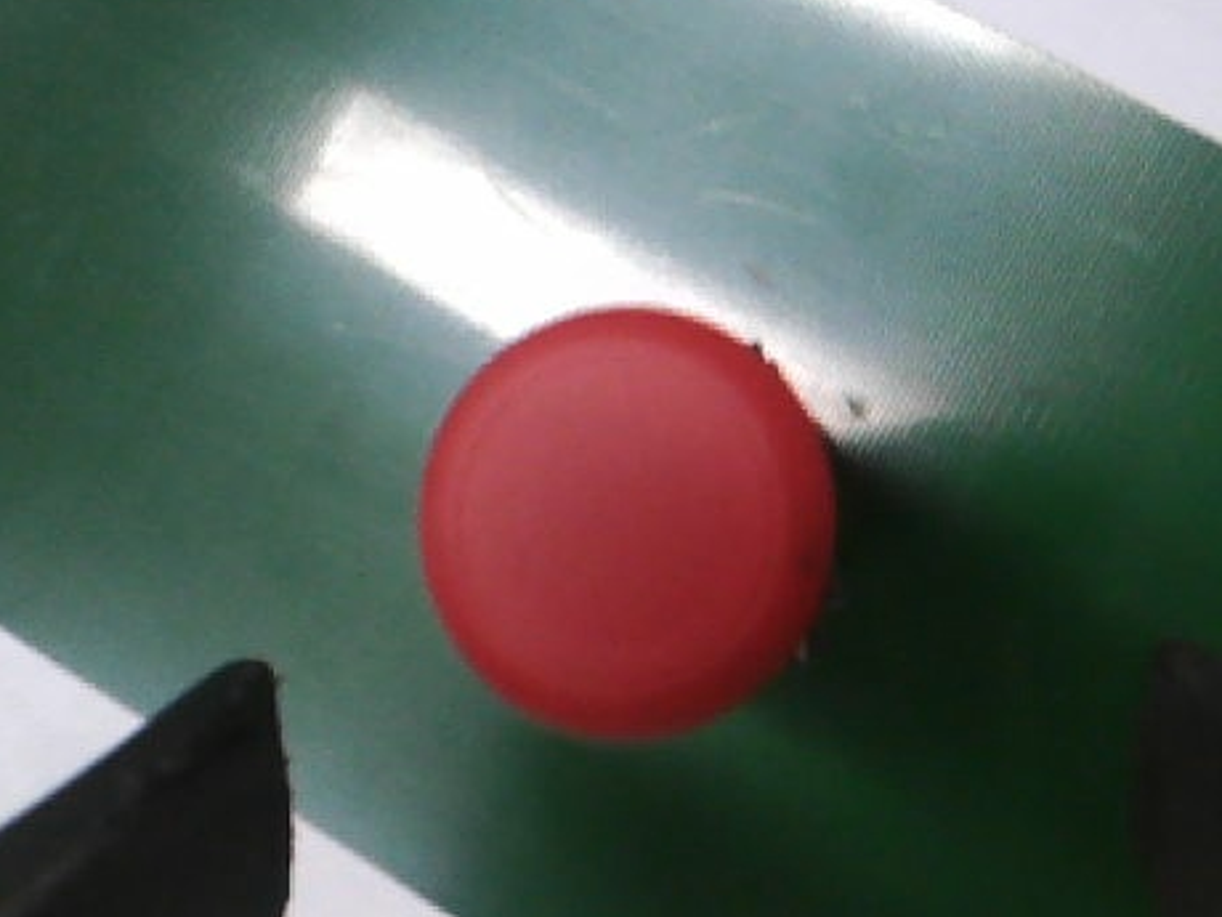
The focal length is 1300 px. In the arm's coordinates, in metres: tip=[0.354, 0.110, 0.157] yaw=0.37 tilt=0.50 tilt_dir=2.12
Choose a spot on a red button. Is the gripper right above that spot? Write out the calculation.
Red button: pixel (628, 495)
Where the gripper would land: (786, 687)
Error right in the image ≈ -0.008 m
Error up in the image ≈ 0.023 m
Image right, in the arm's axes = (cos(yaw), sin(yaw)) = (cos(0.37), sin(0.37)) = (0.932, 0.362)
Image up, in the arm's axes = (-sin(yaw), cos(yaw)) = (-0.362, 0.932)
Move = error right × image right + error up × image up = -0.008 × (0.932, 0.362) + 0.023 × (-0.362, 0.932) = (-0.016, 0.019) m
Goal = tip + move = (0.354, 0.110) + (-0.016, 0.019) = (0.338, 0.129) m
Length of the move = √((-0.016)² + 0.019²) = 0.025 m
Lined up (within 0.02 m)? 0.025 ≥ 0.02, so no
